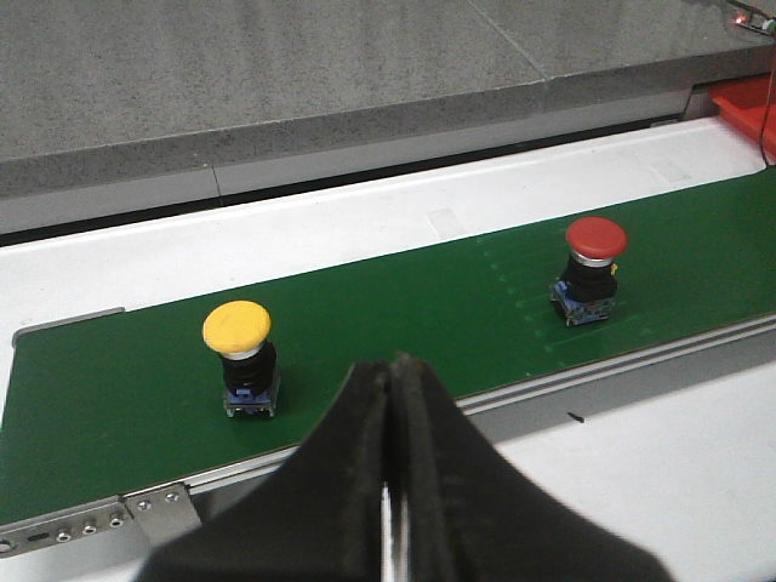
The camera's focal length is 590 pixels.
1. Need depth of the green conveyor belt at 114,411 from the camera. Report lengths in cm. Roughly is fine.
39 centimetres.
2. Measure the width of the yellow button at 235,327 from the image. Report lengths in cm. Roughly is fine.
It measures about 4 centimetres.
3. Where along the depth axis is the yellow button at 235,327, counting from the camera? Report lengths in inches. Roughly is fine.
Roughly 14 inches from the viewpoint.
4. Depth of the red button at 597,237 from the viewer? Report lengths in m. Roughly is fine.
0.40 metres or so.
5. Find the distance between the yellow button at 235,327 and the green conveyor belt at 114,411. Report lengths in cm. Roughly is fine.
It comes to 11 centimetres.
